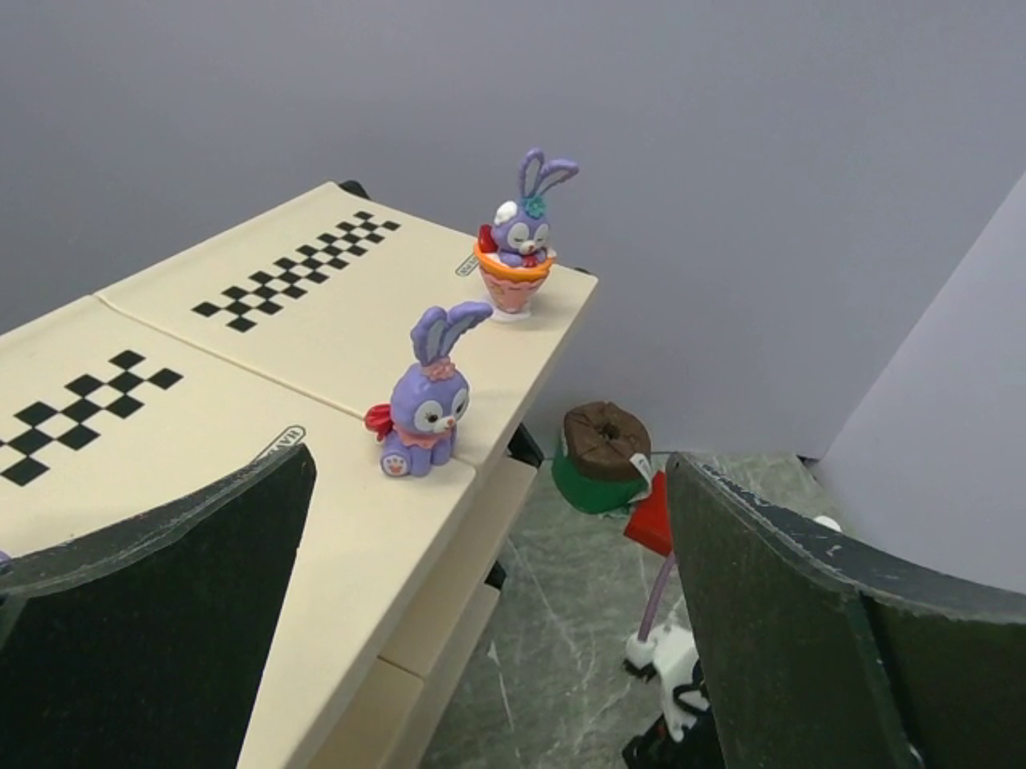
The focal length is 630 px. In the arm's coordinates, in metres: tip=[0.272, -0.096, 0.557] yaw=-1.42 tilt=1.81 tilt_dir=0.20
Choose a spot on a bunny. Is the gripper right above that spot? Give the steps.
Bunny: at (414, 425)
Going straight down, the gripper lands at: (424, 699)
Gap right in the image ≈ -0.021 m
Gap up in the image ≈ 0.097 m
Image right, in the arm's axes = (cos(yaw), sin(yaw)) = (cos(-1.42), sin(-1.42)) = (0.150, -0.989)
Image up, in the arm's axes = (-sin(yaw), cos(yaw)) = (0.989, 0.150)
Move = gap right * image right + gap up * image up = -0.021 * (0.150, -0.989) + 0.097 * (0.989, 0.150) = (0.093, 0.035) m
New position = tip + move = (0.272, -0.096) + (0.093, 0.035) = (0.365, -0.061) m
Length of the move = sqrt(0.093^2 + 0.035^2) = 0.099 m
Lined up (within 0.02 m)? 0.099 >= 0.02, so no
